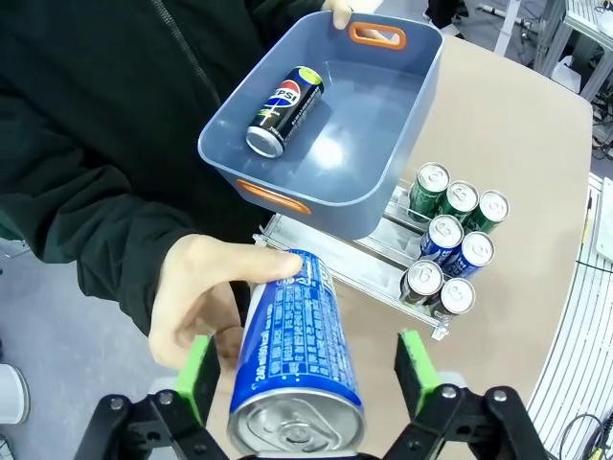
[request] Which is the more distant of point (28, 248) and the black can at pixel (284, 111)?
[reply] point (28, 248)
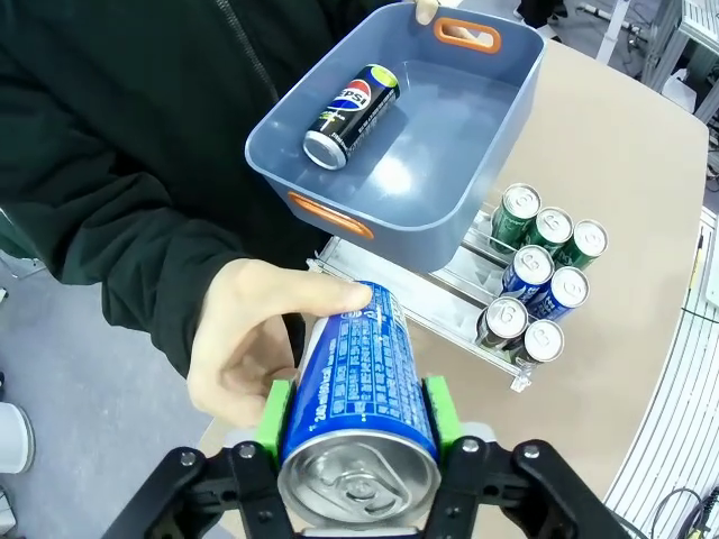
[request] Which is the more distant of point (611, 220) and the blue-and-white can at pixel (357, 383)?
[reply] point (611, 220)
